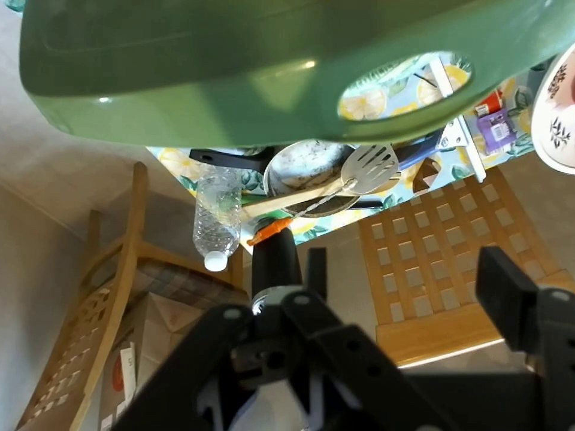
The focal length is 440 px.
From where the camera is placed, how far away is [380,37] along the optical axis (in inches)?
4.98

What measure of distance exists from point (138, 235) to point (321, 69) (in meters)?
1.43

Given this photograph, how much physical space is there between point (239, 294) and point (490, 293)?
1.47m

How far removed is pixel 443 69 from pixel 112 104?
0.56m

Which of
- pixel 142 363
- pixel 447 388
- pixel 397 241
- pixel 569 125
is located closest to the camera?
pixel 447 388

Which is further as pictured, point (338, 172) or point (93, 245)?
point (93, 245)

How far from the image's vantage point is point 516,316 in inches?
5.04

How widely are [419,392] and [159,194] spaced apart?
183.9 cm

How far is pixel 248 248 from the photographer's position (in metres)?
0.84

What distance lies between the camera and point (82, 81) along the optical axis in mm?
152

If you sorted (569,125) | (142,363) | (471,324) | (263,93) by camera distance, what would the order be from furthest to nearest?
(142,363)
(471,324)
(569,125)
(263,93)

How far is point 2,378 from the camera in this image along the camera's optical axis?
1.42 m

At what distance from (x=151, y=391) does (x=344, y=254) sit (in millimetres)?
1789

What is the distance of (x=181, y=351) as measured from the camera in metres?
0.10

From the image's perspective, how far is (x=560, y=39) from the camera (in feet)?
0.46

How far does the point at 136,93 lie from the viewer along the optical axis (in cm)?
14.3

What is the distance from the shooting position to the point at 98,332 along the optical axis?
1.26 m

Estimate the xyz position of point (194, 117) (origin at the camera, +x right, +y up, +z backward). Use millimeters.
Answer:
(-30, 32, -148)

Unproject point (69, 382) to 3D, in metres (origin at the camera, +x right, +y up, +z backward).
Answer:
(-0.551, -0.427, -1.171)

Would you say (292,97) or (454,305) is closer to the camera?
(292,97)

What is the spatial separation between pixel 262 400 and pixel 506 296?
171.6 centimetres

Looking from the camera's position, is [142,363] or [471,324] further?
[142,363]

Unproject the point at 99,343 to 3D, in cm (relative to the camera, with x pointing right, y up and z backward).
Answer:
(-49.0, -33.7, -119.8)
